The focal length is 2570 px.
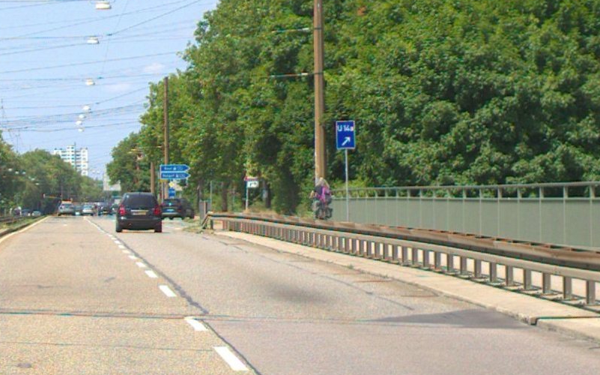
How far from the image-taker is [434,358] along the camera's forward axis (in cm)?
2280

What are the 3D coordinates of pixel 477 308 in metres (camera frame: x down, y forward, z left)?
(1.44, 31.06, -2.13)

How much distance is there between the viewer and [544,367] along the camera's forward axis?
21.7 metres

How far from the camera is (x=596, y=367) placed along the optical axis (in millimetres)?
21747

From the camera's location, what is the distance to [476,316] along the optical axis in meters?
29.2

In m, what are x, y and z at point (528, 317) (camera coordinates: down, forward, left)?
(1.45, 29.05, -2.56)

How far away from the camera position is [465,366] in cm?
2175

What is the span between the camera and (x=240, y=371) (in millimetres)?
20740

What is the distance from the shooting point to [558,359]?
22729 millimetres

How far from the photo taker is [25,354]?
22.9 m

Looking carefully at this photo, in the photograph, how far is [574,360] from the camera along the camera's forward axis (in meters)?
22.9

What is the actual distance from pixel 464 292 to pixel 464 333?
781cm

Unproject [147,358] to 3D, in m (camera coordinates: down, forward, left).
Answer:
(1.48, 22.28, 1.32)
